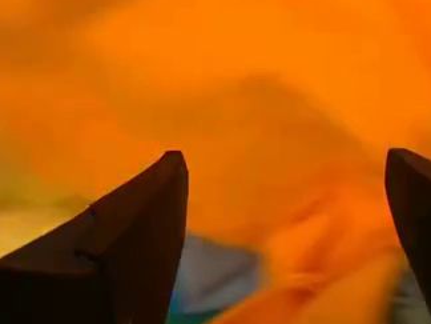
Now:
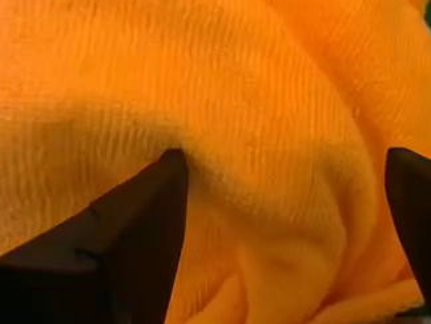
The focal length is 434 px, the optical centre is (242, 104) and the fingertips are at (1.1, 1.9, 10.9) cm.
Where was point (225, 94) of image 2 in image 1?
[357, 75]
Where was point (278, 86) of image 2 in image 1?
[392, 77]
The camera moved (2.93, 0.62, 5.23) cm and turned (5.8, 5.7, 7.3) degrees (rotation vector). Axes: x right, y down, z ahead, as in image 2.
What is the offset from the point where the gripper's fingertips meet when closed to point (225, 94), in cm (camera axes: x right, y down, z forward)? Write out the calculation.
Same point in image 1: (357, 75)
Lens distortion: small
Corrected for the turn = (357, 75) rotated by (-5.8, -5.7, -7.3) degrees = (310, 108)
Shift in x = 310 - 225 = 85 px
Pixels from centre = 310 - 242 = 68 px
Depth = (focal length × move right - pixels from centre × move ahead) / shift = (434 × 2.93 - 68 × 5.23) / 85 = (1271.62 - 355.64) / 85 = 915.98 / 85 = 10.8 cm
Right of the camera = (x - centre x) × depth / focal length = (225 - 242) × 10.8 / 434 = -0.4 cm
Down from the camera = (y - centre y) × depth / focal length = (94 - 104) × 10.8 / 434 = -0.2 cm
Offset = (right, down, depth) - fingertips = (-0.4, -0.2, 10.8) - (1.1, 1.9, 10.9) = (-1.5, -2.1, -0.1) cm
Between the fingers? no
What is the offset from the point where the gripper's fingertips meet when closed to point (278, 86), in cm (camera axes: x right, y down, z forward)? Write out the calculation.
Same point in image 1: (392, 77)
Lens distortion: small
Corrected for the turn = (392, 77) rotated by (-5.8, -5.7, -7.3) degrees = (343, 105)
Shift in x = 343 - 278 = 65 px
Pixels from centre = 343 - 242 = 101 px
Depth = (focal length × move right - pixels from centre × move ahead) / shift = (434 × 2.93 - 101 × 5.23) / 65 = (1271.62 - 528.23) / 65 = 743.39 / 65 = 11.4 cm
Right of the camera = (x - centre x) × depth / focal length = (278 - 242) × 11.4 / 434 = 0.9 cm
Down from the camera = (y - centre y) × depth / focal length = (86 - 104) × 11.4 / 434 = -0.5 cm
Offset = (right, down, depth) - fingertips = (0.9, -0.5, 11.4) - (1.1, 1.9, 10.9) = (-0.2, -2.4, 0.5) cm
Between the fingers? no
